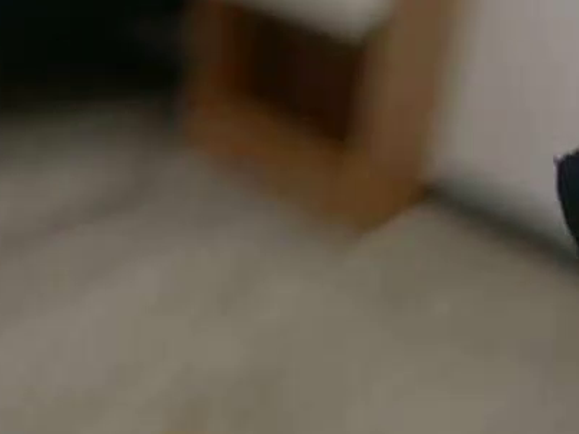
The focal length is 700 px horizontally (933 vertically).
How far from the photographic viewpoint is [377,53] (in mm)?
1163

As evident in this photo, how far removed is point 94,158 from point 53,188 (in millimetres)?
137

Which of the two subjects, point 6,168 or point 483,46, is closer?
point 6,168

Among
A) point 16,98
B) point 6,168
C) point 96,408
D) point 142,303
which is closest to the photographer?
point 96,408

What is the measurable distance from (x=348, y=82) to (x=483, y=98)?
0.268m

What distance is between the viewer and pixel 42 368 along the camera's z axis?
0.754 meters

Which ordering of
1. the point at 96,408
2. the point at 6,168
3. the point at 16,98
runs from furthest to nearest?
the point at 16,98
the point at 6,168
the point at 96,408

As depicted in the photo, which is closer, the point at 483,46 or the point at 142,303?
the point at 142,303

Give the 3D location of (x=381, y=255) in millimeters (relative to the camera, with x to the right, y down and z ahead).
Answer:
(146, 46, 1179)

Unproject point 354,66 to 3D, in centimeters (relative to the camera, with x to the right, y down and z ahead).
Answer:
(13.0, -23.6, 147.5)

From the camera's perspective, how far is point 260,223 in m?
1.166

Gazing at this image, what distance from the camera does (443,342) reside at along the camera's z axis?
3.284 ft

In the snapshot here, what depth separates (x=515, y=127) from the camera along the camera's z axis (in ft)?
4.535

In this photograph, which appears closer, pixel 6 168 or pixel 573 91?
pixel 6 168

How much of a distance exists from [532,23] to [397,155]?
31.5 centimetres

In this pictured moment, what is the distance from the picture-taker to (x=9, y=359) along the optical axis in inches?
29.63

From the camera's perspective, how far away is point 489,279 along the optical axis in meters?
1.192

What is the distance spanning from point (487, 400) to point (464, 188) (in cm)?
59.3

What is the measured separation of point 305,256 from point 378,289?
118 millimetres

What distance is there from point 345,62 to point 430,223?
12.94 inches

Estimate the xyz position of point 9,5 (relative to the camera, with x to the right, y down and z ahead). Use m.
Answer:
(-0.465, -0.263, 1.099)

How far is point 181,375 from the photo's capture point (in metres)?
0.804

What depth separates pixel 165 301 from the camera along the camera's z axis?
3.018 feet
